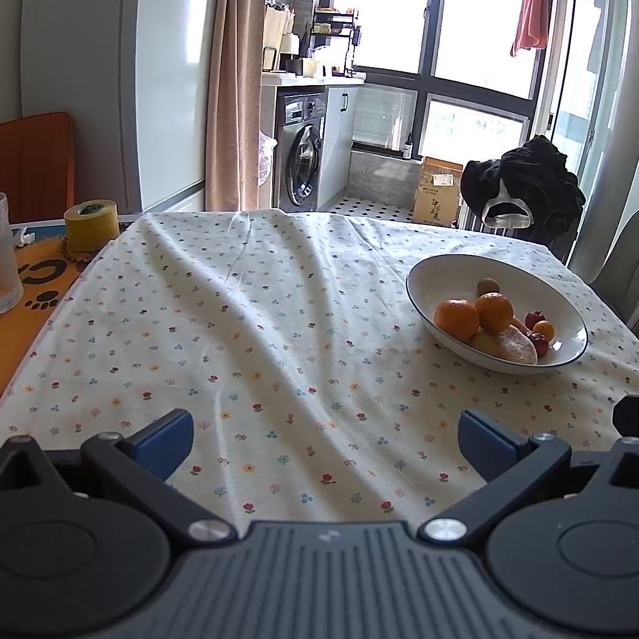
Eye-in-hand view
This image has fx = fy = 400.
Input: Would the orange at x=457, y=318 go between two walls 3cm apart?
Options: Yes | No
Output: No
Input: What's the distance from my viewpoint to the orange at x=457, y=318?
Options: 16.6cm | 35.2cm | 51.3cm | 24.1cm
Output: 35.2cm
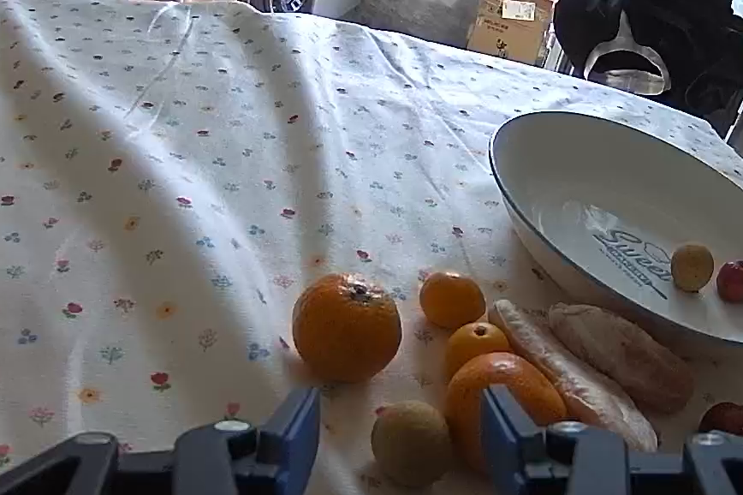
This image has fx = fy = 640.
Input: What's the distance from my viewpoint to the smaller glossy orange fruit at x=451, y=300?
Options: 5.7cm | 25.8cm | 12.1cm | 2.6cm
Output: 25.8cm
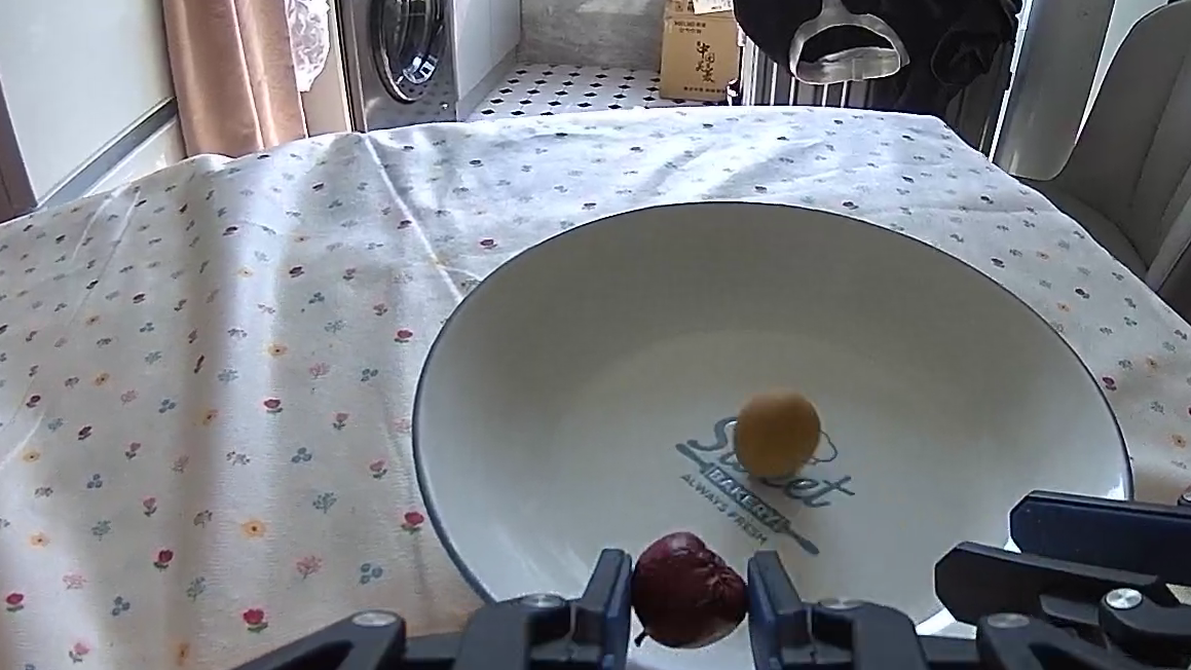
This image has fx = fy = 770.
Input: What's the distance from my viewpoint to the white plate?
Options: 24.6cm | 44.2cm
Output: 24.6cm
